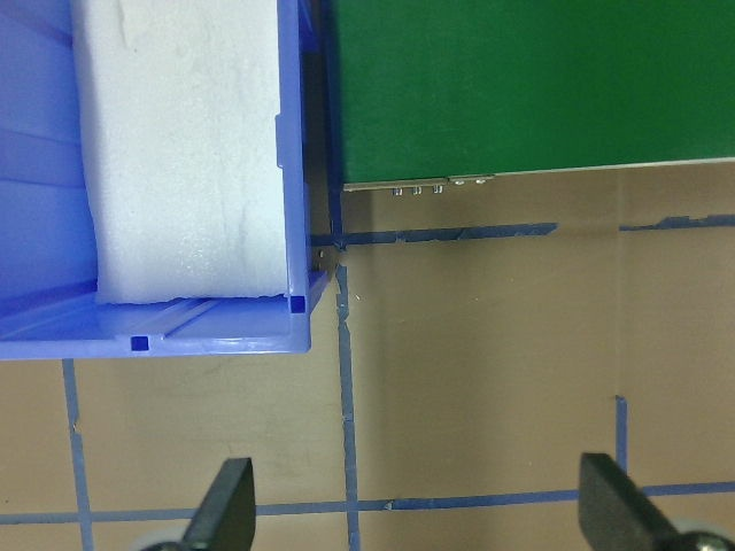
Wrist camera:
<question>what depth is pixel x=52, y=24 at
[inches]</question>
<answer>15.0 inches</answer>
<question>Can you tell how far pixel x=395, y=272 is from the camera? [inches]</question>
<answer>17.8 inches</answer>
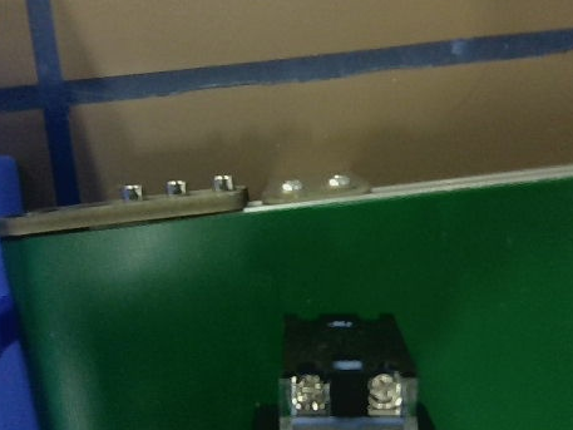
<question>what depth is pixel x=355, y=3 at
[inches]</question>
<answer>9.2 inches</answer>
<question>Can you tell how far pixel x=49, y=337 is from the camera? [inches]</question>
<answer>7.1 inches</answer>
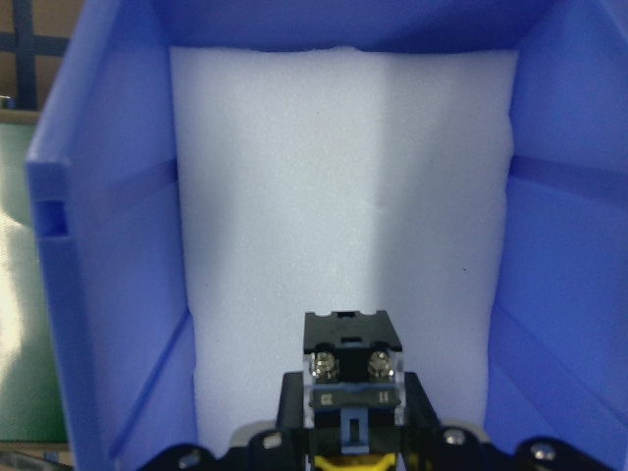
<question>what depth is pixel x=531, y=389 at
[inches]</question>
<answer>9.0 inches</answer>
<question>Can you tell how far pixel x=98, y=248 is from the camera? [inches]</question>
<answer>5.9 inches</answer>
